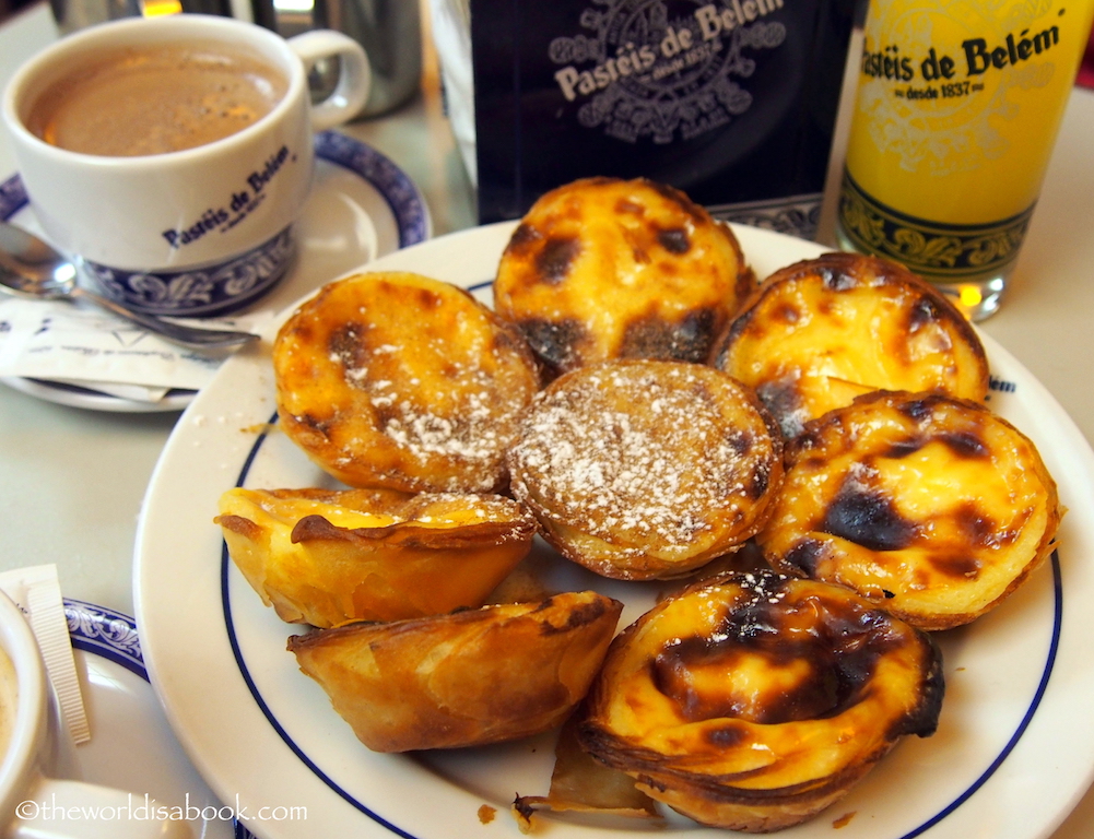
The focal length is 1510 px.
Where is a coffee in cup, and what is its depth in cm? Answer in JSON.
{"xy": [156, 98], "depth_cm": 48.2}
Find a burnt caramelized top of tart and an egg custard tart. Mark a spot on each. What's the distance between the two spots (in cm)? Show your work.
Burnt caramelized top of tart: pixel (915, 506), depth ≈ 37.2 cm
Egg custard tart: pixel (759, 699), depth ≈ 33.8 cm
Gap in the image plane ≈ 6.0 cm
Depth gap = 37.2 - 33.8 = 3.4 cm
Straight-line distance = √(gap in the image plane² + depth gap²) = √(6.0² + 3.4²) = 6.9 cm
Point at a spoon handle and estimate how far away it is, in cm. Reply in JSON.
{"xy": [168, 327], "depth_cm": 45.0}
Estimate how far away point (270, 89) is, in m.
0.49
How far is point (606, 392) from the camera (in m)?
0.40
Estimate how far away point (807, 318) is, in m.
0.41
